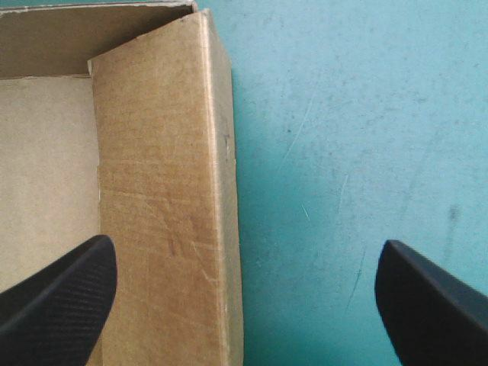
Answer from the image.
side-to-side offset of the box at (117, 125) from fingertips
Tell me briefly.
That's 2.6 in to the left.
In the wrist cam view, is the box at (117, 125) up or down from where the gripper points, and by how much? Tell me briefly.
0.9 in up relative to the gripper axis.
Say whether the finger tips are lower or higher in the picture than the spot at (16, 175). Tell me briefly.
The finger tips are lower in the picture.
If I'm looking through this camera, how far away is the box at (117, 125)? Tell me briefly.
Roughly 7.7 in from the viewpoint.
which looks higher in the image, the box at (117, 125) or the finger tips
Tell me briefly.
In the image, the box at (117, 125) appears higher than the finger tips.
